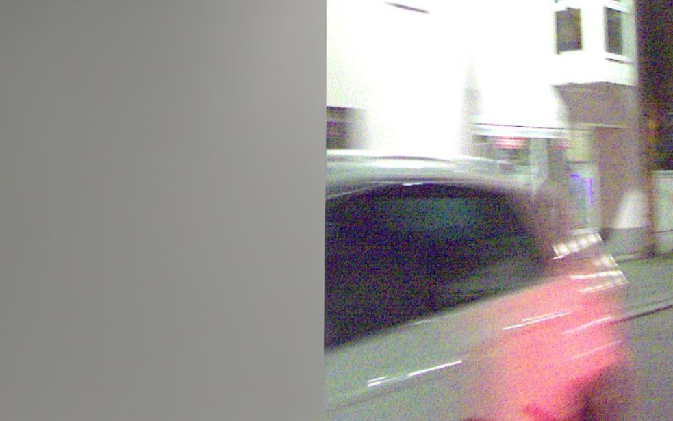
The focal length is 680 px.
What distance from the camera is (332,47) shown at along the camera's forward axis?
8.16 meters

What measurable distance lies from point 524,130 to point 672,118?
29.3 ft

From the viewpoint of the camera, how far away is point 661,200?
46.5 ft

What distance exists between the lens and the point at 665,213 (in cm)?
1422

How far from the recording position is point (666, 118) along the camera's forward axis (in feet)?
58.5

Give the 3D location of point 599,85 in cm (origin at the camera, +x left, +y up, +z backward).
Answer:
(-459, 214, -1225)

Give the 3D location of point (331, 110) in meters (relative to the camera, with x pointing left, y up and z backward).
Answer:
(0.08, 1.19, -8.32)

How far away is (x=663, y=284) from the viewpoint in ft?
32.6

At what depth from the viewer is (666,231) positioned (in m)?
14.3

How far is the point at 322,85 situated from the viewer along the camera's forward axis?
804 cm

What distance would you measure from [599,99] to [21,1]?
32.4ft

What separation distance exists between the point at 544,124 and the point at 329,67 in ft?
15.0

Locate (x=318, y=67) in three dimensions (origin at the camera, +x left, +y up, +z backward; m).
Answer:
(0.23, 1.65, -8.01)

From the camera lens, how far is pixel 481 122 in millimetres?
10080

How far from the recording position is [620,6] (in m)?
11.5
